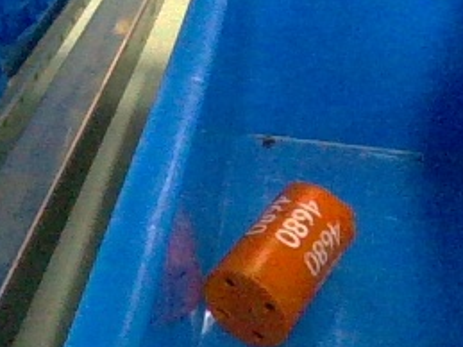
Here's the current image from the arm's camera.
1. I'm curious how wide the orange cap is. No need to be exact. Answer in a sentence.
The estimated width of the orange cap is 4 cm.
2. How far does the orange cap lie from the point of view of this shot? No need to be exact. Answer in a sentence.
In this image, the depth of the orange cap is roughly 30 cm.
